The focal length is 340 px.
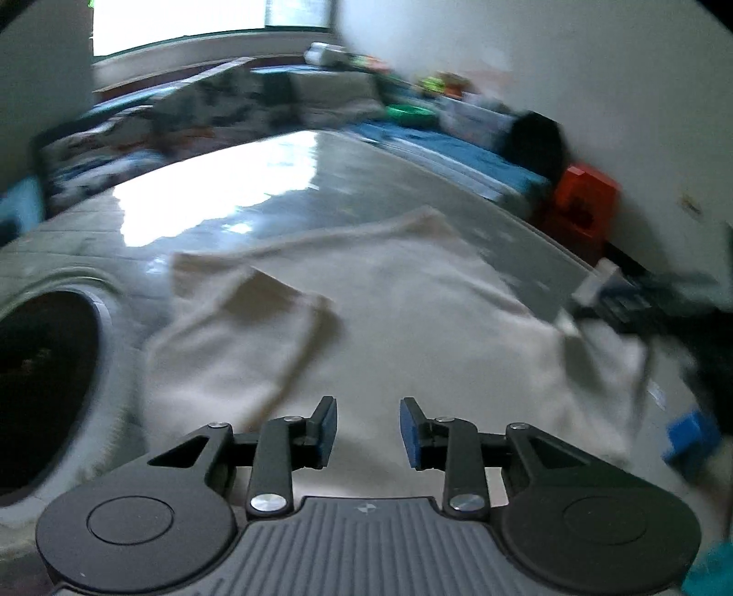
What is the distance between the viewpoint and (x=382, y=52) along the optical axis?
80.72 inches

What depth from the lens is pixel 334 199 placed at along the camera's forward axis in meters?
0.402

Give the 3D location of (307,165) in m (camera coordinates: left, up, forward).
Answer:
(0.092, 0.244, 0.479)

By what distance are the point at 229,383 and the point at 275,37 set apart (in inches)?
116.45

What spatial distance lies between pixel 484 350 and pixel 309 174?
1.177 ft

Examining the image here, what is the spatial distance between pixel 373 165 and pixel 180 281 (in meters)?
0.373

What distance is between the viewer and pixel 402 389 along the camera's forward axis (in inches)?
8.37

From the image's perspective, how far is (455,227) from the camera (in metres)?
0.383

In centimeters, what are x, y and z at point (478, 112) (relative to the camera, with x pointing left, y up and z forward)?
(-63.7, 121.4, 160.3)

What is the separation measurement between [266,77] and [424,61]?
1.135 meters

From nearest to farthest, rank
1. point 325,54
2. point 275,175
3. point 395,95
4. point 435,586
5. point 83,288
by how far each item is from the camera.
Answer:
point 435,586 < point 83,288 < point 275,175 < point 325,54 < point 395,95

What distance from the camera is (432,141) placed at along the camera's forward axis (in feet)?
5.460

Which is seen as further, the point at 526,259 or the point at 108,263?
the point at 526,259

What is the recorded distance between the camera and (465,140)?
1763 mm

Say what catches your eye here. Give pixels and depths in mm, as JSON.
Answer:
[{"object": "quilted grey table", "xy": [284, 184], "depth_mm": 424}]

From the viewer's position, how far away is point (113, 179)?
1065mm

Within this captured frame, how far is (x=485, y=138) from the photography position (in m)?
1.664

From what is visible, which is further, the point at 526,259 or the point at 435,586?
the point at 526,259
